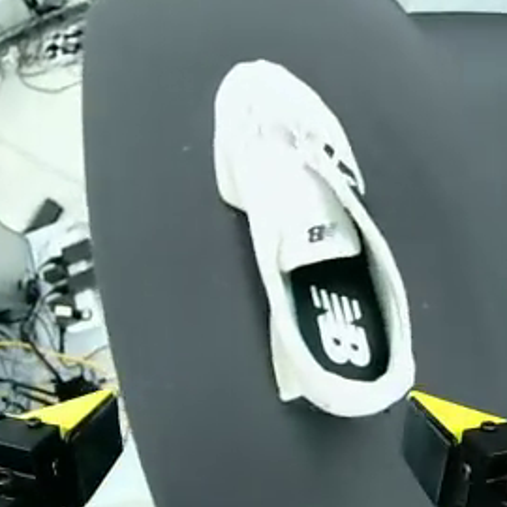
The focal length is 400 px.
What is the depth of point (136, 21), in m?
0.408
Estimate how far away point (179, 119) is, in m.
0.361
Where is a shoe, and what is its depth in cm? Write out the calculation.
Location: (308, 258)
Opposite edges: (254, 254), (371, 220)
Size in pixels = √((371 − 254)² + (254 − 220)²) = 122 px
True size ≈ 7.3 cm
Distance = focal length × true size / size in pixels = 400 × 7.3 / 122 = 23.9 cm
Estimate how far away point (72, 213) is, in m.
1.172
